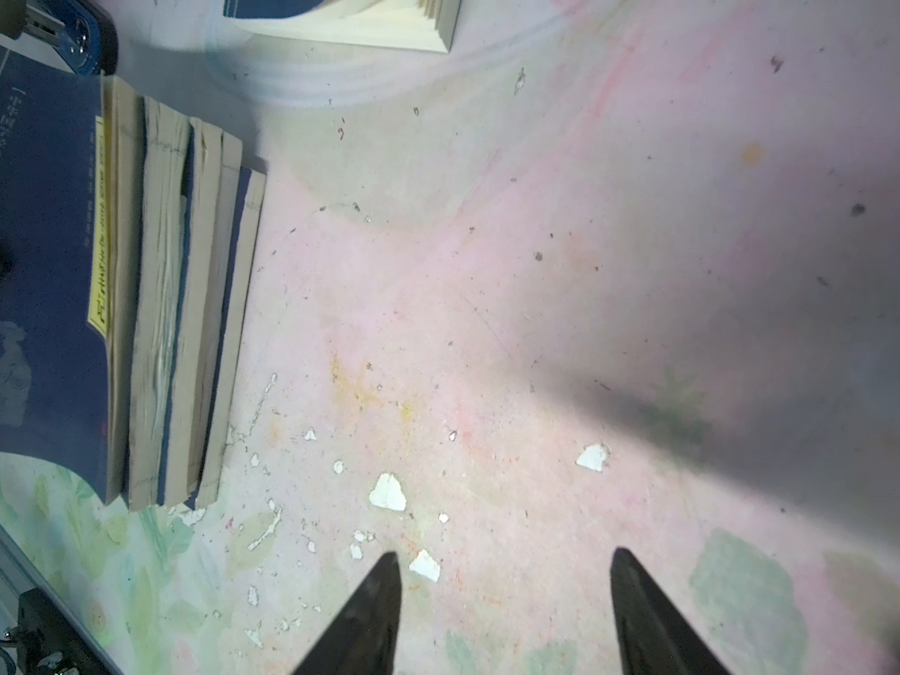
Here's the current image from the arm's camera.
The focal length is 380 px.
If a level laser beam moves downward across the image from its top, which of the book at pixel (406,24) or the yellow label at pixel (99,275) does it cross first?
the book
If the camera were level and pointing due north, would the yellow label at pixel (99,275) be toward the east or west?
west
